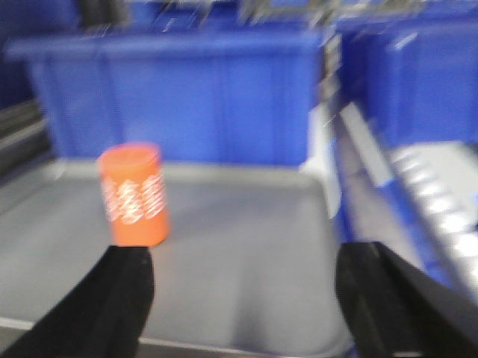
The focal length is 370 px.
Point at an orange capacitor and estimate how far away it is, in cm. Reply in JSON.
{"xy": [130, 171], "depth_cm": 29.4}
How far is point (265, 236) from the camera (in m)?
0.334
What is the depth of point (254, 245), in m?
0.323
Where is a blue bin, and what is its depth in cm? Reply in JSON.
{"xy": [228, 96], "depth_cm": 42.1}
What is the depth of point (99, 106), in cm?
44.6
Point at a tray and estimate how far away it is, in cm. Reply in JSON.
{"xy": [244, 265], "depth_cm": 30.1}
